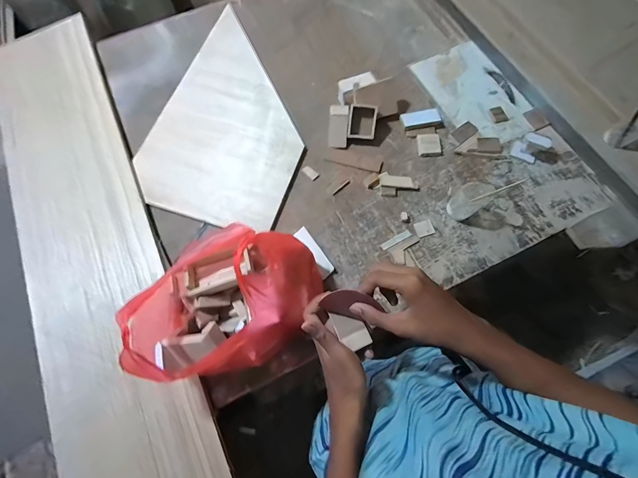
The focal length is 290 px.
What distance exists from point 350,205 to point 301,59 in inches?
20.48

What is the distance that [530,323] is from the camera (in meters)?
1.38

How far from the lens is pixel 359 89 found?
0.80m

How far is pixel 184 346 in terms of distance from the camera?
527 millimetres

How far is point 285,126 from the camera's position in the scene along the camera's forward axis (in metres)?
0.84

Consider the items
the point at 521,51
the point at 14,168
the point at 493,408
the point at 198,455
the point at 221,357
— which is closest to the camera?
the point at 493,408

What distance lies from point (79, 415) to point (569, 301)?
6.257 ft

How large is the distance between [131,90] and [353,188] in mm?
786

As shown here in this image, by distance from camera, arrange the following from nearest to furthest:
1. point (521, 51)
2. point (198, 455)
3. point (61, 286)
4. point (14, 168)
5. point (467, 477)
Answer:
point (467, 477) < point (198, 455) < point (61, 286) < point (14, 168) < point (521, 51)

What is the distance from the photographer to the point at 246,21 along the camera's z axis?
0.98m

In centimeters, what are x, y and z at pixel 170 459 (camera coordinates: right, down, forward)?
(-30.3, 45.0, 59.9)

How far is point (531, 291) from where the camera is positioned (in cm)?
143.6

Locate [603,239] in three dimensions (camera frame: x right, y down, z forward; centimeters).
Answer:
(69.4, 0.1, 71.7)

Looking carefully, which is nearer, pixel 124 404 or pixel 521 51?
pixel 124 404

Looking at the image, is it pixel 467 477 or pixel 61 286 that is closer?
pixel 467 477

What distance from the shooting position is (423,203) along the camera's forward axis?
78.0 centimetres

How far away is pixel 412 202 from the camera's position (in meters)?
0.78

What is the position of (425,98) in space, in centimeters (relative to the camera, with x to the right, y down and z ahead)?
(31.0, -40.8, 85.5)

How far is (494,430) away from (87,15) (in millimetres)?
2096

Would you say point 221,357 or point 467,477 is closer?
point 467,477

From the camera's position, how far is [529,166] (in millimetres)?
797

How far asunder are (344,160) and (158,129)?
1.775 feet

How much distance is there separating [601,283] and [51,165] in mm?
2241
